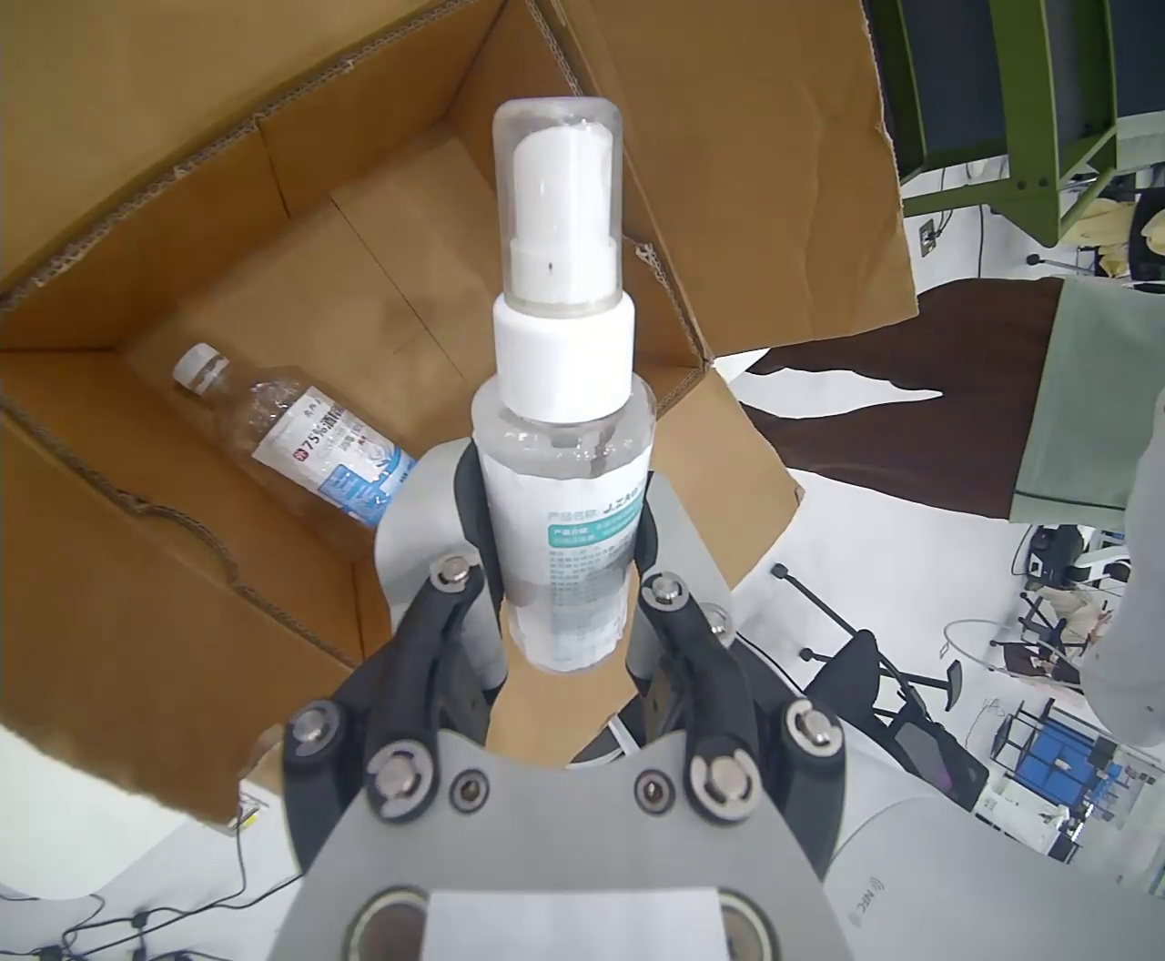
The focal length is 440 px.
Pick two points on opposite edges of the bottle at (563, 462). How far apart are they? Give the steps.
Actual size ≈ 13.9 cm
Edge pixels: (563, 98), (563, 672)
Size in the image = 672 − 98 = 574 px
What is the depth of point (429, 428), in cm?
37.4
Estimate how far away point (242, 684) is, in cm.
15.4
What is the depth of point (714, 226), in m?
0.235
